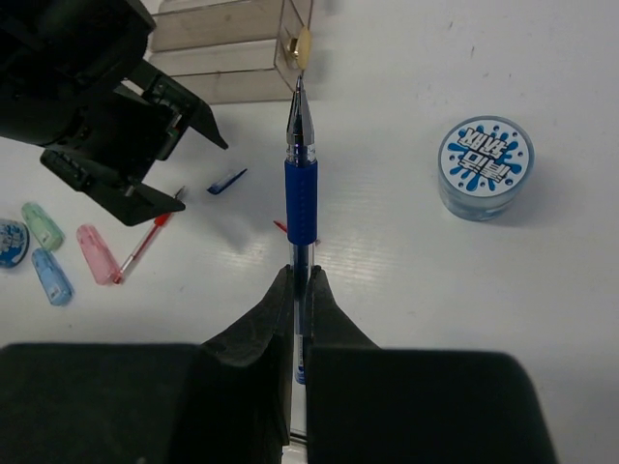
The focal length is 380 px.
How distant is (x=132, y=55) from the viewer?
8.61 inches

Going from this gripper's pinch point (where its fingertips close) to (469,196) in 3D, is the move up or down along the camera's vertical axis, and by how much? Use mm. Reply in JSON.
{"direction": "up", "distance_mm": 42}

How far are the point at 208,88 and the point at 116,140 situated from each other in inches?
6.31

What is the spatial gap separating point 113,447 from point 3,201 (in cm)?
65.9

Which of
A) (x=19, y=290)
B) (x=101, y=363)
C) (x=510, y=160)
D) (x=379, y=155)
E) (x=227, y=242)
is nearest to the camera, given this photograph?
(x=101, y=363)

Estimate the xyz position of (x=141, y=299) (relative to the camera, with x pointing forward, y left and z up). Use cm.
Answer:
(42.4, 19.8, -7.9)

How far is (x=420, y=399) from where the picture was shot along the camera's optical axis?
3.1cm

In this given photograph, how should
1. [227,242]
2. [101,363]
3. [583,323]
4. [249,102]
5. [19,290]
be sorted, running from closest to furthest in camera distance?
1. [101,363]
2. [583,323]
3. [227,242]
4. [249,102]
5. [19,290]

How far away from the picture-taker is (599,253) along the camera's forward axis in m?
0.297

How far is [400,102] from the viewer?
0.372 m

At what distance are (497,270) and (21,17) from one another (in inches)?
13.92

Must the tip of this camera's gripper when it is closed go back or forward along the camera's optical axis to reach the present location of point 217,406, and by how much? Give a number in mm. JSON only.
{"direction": "back", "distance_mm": 109}

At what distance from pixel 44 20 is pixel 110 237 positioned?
309 millimetres

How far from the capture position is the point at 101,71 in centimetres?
21.6

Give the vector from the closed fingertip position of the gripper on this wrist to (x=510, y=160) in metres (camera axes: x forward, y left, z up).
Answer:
(0.114, -0.140, 0.067)

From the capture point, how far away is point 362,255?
13.99 inches

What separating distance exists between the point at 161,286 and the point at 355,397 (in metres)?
0.430

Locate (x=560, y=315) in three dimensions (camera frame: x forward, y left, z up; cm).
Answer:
(29.7, -19.2, -6.8)

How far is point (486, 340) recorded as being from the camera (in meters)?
0.310

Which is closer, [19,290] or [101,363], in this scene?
[101,363]

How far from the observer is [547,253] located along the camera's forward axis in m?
0.308

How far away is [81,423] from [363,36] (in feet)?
1.428

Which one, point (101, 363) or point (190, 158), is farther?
point (190, 158)

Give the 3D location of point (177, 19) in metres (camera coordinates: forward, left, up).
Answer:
(0.433, 0.162, 0.242)

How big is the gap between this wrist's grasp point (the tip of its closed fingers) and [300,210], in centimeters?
3.6

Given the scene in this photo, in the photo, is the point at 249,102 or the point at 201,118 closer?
the point at 201,118

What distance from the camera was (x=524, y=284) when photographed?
30.9cm
